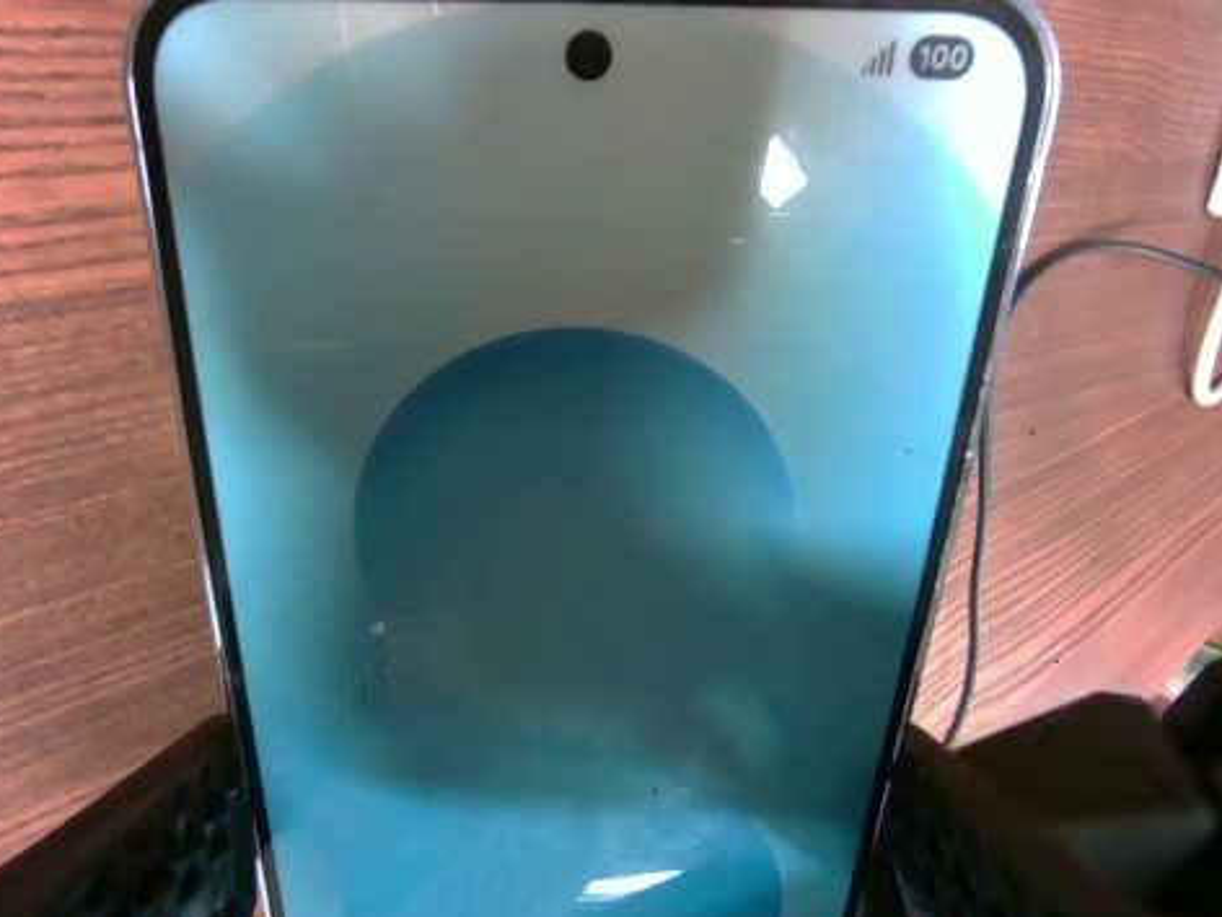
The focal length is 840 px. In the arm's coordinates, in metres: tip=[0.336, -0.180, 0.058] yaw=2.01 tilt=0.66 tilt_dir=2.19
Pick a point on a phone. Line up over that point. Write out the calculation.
Phone: at (588, 467)
Going straight down, the gripper lands at: (555, 766)
Offset right in the picture ≈ -0.002 m
Offset up in the picture ≈ 0.038 m
Picture right, in the arm's axes = (cos(yaw), sin(yaw)) = (cos(2.01), sin(2.01)) = (-0.425, 0.905)
Picture up, in the arm's axes = (-sin(yaw), cos(yaw)) = (-0.905, -0.425)
Move = offset right * picture right + offset up * picture up = -0.002 * (-0.425, 0.905) + 0.038 * (-0.905, -0.425) = (-0.034, -0.018) m
Target = tip + move = (0.336, -0.180) + (-0.034, -0.018) = (0.302, -0.198) m
Distance to move = sqrt((-0.034)^2 + (-0.018)^2) = 0.038 m
Already lined up (within 0.02 m)? 0.038 >= 0.02, so no
